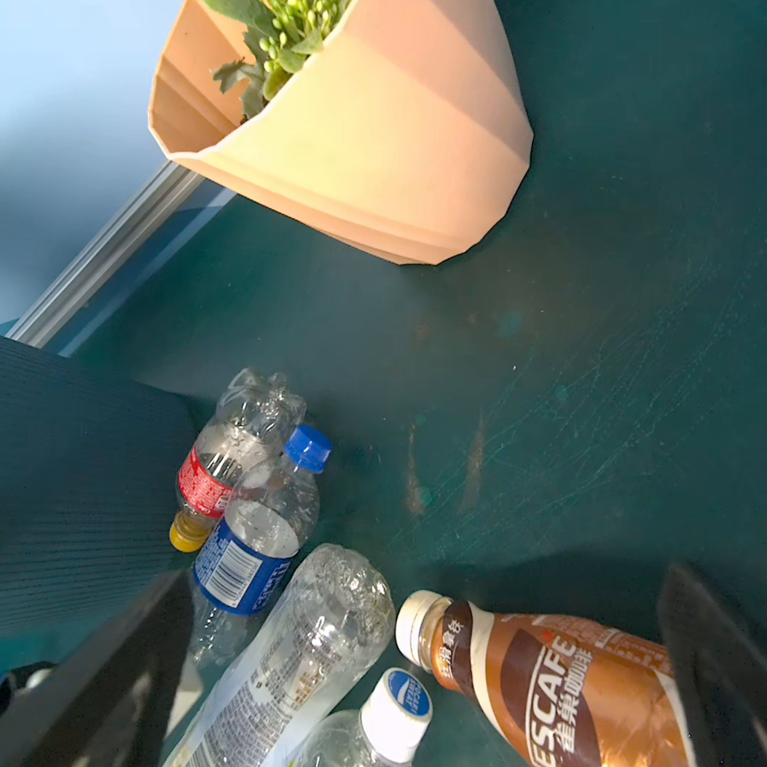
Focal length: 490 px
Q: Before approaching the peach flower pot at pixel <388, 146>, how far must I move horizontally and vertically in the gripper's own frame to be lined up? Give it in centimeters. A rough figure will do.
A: left: 1, up: 5
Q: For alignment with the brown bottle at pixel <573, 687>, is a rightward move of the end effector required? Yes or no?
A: yes
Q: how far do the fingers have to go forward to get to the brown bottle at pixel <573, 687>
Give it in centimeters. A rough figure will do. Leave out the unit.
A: 4
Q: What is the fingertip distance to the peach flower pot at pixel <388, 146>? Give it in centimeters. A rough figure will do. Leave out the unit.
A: 20
